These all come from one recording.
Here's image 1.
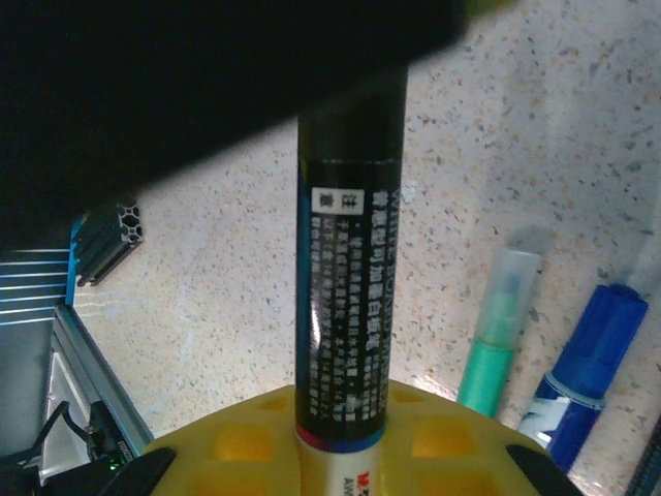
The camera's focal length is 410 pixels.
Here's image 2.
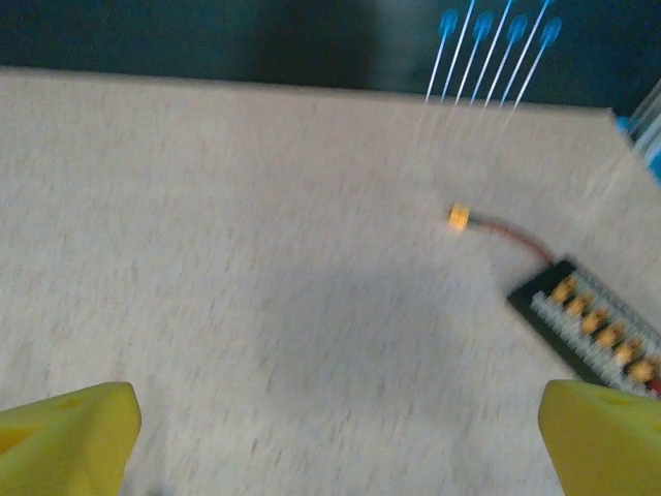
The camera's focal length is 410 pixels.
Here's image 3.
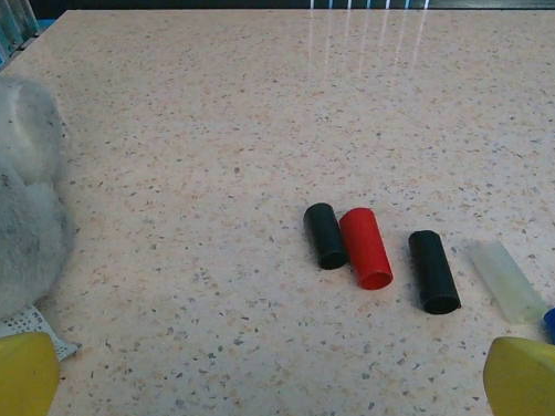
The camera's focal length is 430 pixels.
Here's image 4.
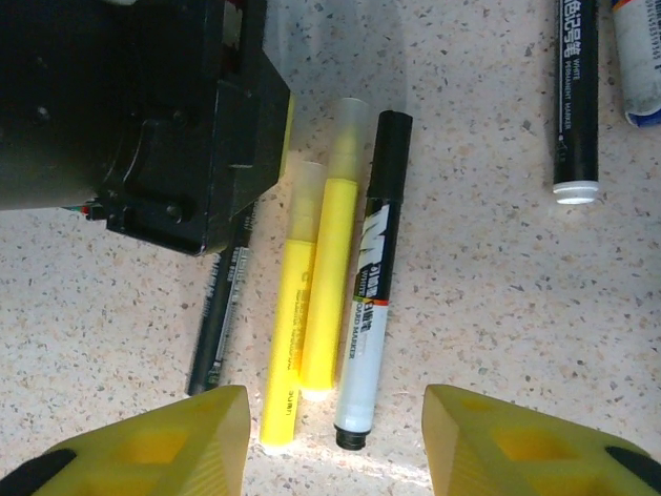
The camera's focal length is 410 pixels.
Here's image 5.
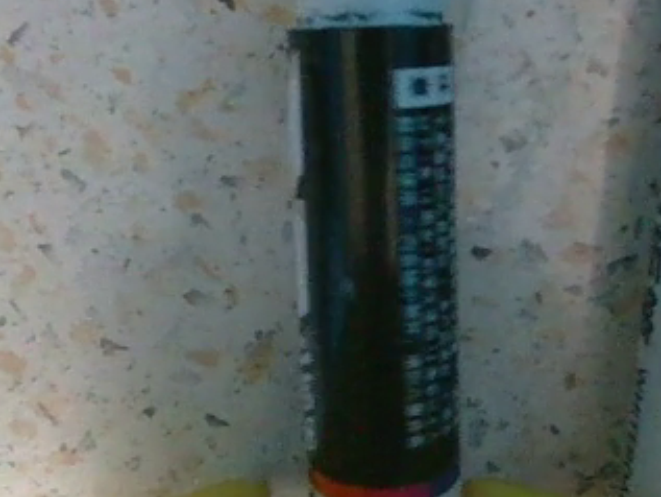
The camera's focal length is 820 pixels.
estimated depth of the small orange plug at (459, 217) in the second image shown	0.359 m
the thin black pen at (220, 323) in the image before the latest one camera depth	0.194 m
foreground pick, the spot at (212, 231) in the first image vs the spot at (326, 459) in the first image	The spot at (326, 459) in the first image
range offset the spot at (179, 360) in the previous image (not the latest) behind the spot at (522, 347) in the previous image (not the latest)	0.041 m
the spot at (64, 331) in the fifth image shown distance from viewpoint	0.089 m
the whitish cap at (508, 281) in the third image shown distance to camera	0.201 m
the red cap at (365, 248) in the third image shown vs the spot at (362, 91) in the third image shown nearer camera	The red cap at (365, 248) in the third image shown
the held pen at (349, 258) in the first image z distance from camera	0.058 m
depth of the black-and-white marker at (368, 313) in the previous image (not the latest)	0.172 m
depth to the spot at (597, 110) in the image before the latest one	0.156 m
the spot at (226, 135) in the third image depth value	0.281 m
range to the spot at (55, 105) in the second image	0.418 m
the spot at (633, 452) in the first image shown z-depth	0.128 m
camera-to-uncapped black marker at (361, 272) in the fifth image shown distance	0.071 m
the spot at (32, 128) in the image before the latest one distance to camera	0.081 m
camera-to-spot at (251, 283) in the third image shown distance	0.202 m
